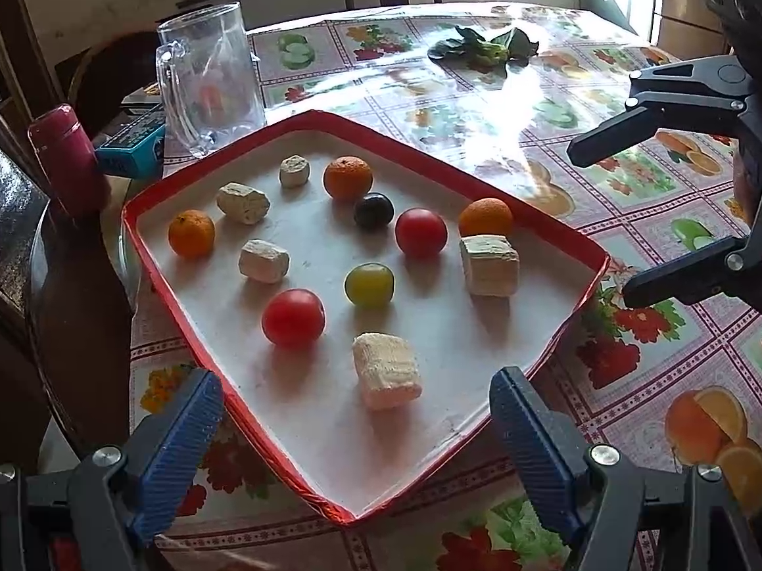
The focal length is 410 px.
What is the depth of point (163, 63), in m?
0.27
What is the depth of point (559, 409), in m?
0.18
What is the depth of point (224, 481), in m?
0.17
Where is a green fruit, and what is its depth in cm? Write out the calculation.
Position in the image: (369, 282)
Edge pixels: (344, 285), (394, 285)
Apparent size = 394 - 344 = 50 px
Actual size ≈ 2.7 cm
Distance = focal length × actual size / apparent size = 410 × 2.7 / 50 = 22.1 cm
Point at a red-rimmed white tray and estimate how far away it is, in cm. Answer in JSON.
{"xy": [348, 457], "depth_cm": 17.4}
